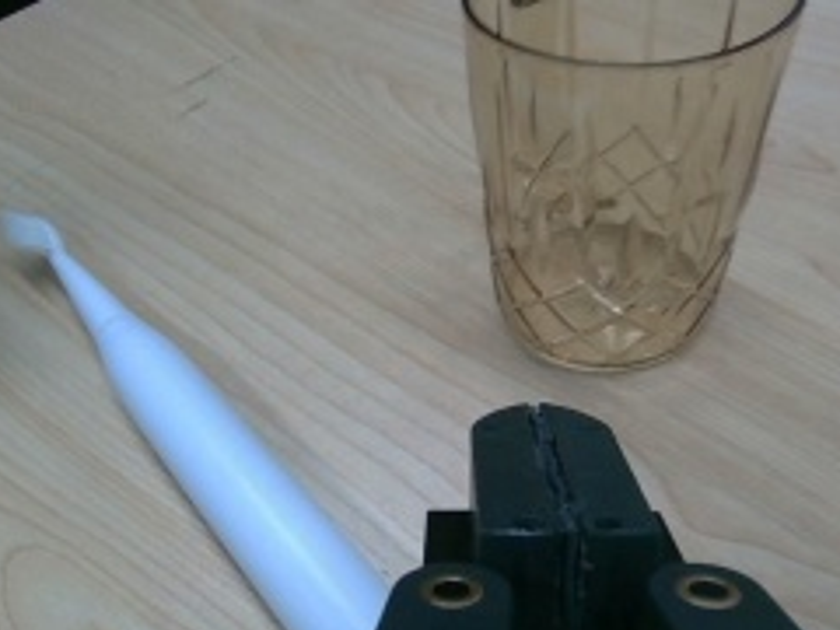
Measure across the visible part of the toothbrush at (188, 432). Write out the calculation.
Physical span ≈ 2.3 cm
Opposite edges: (161, 453), (229, 402)
Span in pixels = √((229 - 161)² + (453 - 402)²) = 85 px
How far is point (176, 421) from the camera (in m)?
0.212
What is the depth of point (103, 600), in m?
0.203
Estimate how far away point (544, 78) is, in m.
0.164
